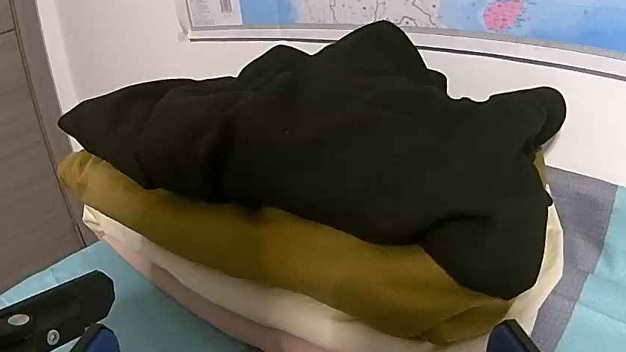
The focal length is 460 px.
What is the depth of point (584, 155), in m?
0.34
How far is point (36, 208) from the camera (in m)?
1.30
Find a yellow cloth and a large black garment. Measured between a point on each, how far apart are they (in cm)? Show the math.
Yellow cloth: at (392, 288), depth ~ 21.6 cm
Large black garment: at (350, 136), depth ~ 22.4 cm
Gap across the image ~ 7.6 cm
Depth gap = 22.4 - 21.6 = 0.8 cm
Total distance = sqrt(gap across the image**2 + depth gap**2) = sqrt(7.6**2 + 0.8**2) = 7.6 cm
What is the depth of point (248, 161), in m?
0.25
